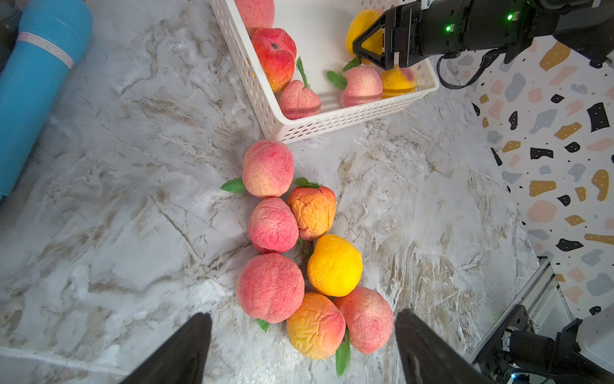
Prompt: Pulling a string tight with the speckled pink peach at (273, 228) as the anchor and the blue cylinder at (56, 21) as the far end, which way does it stretch in the image, left or right?
(A) right
(B) left
Response: B

Prompt: Name the side of the blue cylinder at (56, 21) where the speckled pink peach is, left or right.
(A) right
(B) left
Response: A

Prompt: If a horizontal line sweeps up the photo from its bottom edge, which would it touch first, the blue cylinder at (56, 21) or the speckled pink peach?
(A) the blue cylinder
(B) the speckled pink peach
Response: B

